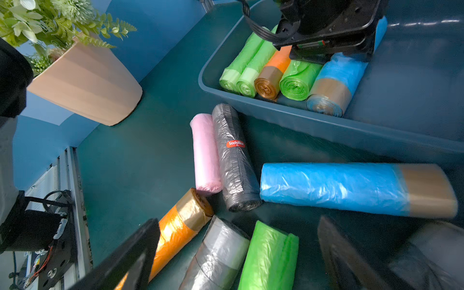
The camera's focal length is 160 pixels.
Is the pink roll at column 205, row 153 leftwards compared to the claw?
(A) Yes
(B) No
(A)
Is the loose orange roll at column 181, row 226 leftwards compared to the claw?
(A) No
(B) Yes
(B)
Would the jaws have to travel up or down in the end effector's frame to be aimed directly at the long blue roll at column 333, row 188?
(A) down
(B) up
(A)
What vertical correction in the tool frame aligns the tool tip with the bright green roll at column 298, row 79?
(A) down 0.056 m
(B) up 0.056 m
(B)
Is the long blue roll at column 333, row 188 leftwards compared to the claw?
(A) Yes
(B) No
(B)
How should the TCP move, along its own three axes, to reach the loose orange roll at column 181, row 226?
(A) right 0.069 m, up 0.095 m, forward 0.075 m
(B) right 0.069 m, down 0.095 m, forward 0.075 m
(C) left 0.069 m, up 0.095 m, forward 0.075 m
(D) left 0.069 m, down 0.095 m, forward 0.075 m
(D)
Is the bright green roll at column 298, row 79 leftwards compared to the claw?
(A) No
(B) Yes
(A)
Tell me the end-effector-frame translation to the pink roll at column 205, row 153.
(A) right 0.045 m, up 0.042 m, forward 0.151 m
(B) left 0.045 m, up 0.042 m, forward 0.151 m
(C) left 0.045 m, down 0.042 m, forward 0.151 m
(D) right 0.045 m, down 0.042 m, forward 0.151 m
(C)
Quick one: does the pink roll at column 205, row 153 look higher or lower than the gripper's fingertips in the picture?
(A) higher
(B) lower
(A)
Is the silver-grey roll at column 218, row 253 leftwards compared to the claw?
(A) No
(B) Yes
(B)
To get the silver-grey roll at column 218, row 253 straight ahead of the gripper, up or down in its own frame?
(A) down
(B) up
(A)
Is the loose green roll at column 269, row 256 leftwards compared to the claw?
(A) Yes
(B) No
(B)
